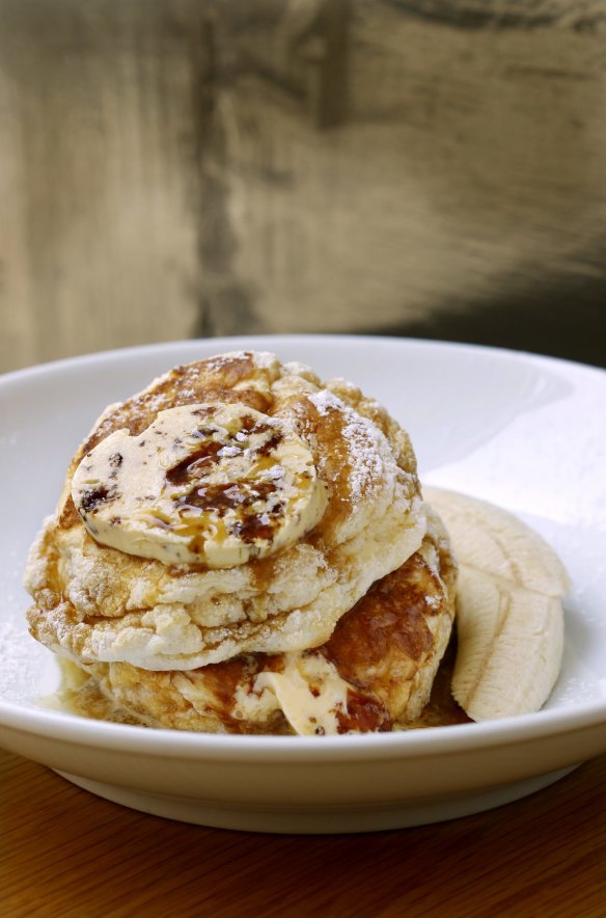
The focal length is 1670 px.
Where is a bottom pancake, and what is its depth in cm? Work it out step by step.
Position in the image: (311, 678)
Edges: (81, 712), (451, 625)
Size in pixels = √((451 - 81)² + (712 - 625)²) = 380 px
Actual size ≈ 9.7 cm
Depth = focal length · actual size / size in pixels = 1670 · 9.7 / 380 = 42.6 cm
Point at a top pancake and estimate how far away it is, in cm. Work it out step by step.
Position in the image: (250, 592)
Edges: (38, 639), (406, 439)
Size in pixels = √((406 - 38)² + (639 - 439)²) = 419 px
Actual size ≈ 10.6 cm
Depth = focal length · actual size / size in pixels = 1670 · 10.6 / 419 = 42.2 cm
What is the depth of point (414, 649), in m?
0.430
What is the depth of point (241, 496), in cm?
41.8
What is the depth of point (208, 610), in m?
0.413
